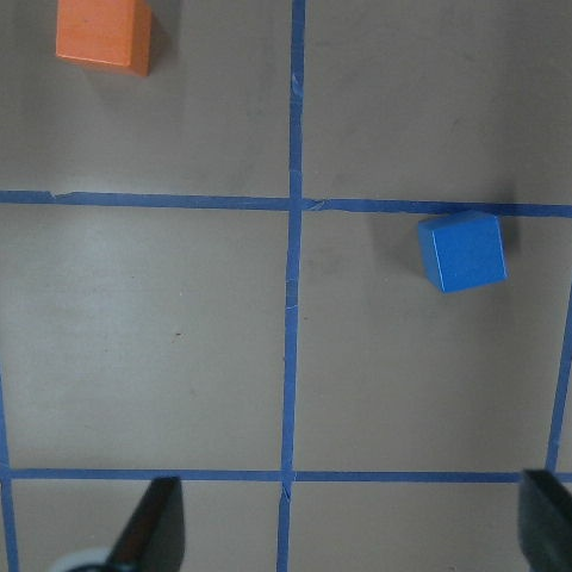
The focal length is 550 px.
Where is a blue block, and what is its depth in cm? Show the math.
Pixel: (461, 244)
Edges: (423, 259), (502, 243)
Apparent span = sqrt((502 - 423)^2 + (259 - 243)^2) = 81 px
Physical span: about 6.0 cm
Distance from the camera = focal length * physical span / apparent span = 550 * 6.0 / 81 = 40.7 cm
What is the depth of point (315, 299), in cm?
45.5
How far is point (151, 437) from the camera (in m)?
0.48
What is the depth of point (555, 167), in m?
0.44
